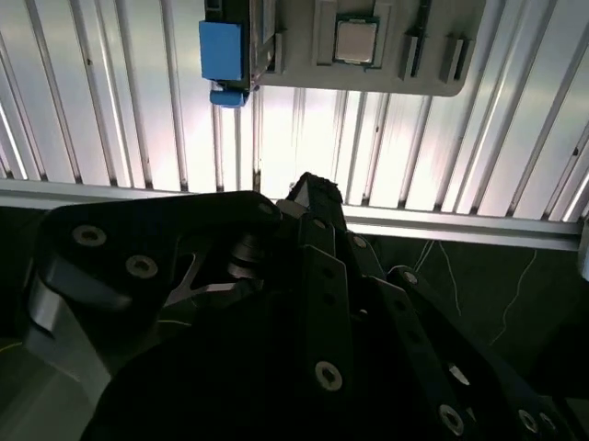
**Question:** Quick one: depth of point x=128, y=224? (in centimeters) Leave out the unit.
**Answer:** 8.1

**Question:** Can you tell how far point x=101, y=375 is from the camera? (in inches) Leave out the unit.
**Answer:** 2.7

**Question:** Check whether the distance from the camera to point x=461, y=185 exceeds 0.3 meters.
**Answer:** yes

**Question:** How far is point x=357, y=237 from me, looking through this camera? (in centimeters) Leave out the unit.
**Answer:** 13.1

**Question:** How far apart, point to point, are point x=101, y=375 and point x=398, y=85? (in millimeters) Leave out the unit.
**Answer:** 326

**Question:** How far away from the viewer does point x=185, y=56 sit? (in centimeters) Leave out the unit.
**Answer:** 33.2

